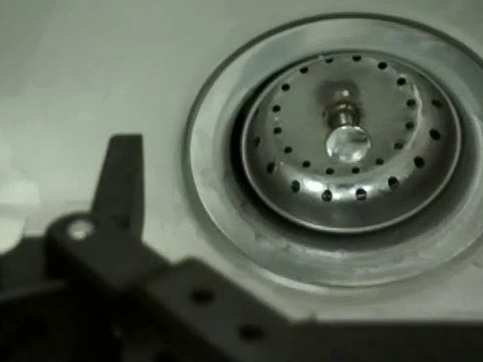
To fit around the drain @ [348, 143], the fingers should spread seventy-seven millimetres.
